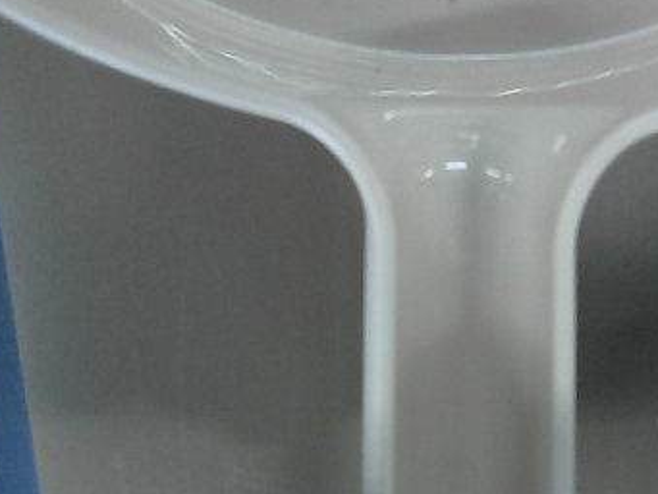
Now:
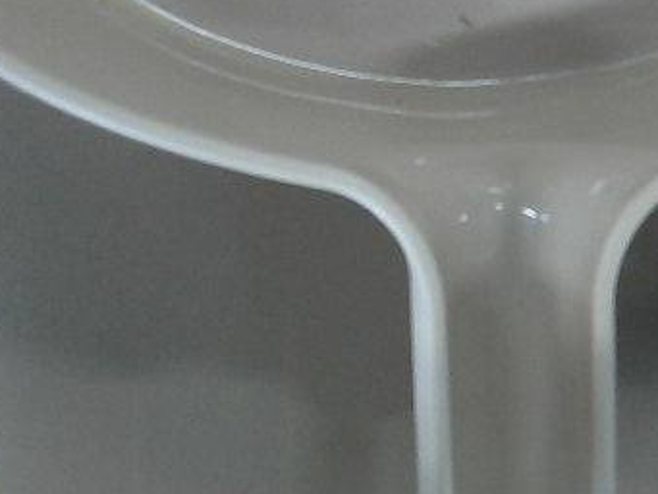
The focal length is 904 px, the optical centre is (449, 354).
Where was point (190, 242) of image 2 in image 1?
[244, 137]
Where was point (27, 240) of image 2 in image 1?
[80, 130]
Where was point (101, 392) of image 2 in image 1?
[147, 296]
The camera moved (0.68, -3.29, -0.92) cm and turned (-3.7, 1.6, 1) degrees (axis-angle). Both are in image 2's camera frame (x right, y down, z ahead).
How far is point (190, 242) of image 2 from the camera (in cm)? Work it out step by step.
Match in image 1: (244, 137)
Lens distortion: small
Without the rotation = (244, 137) rotated by (3.7, -1.6, -1) degrees = (209, 76)
Parallax in y = 76 - 242 = -166 px
Pixels from centre = 76 - 354 = -278 px
Depth = (focal length · move down - pixels from centre · move ahead) / parallax = (904 · (-3.29) - (-278) · (-0.92)) / (-166) = (-2974.16 - 255.76) / (-166) = -3229.92 / (-166) = 19.5 cm
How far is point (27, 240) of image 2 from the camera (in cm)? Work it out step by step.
Match in image 1: (80, 130)
Lens distortion: small
Without the rotation = (80, 130) rotated by (3.7, -1.6, -1) degrees = (39, 71)
Parallax in y = 71 - 240 = -169 px
Pixels from centre = 71 - 354 = -283 px
Depth = (focal length · move down - pixels from centre · move ahead) / parallax = (904 · (-3.29) - (-283) · (-0.92)) / (-169) = (-2974.16 - 260.36) / (-169) = -3234.52 / (-169) = 19.1 cm
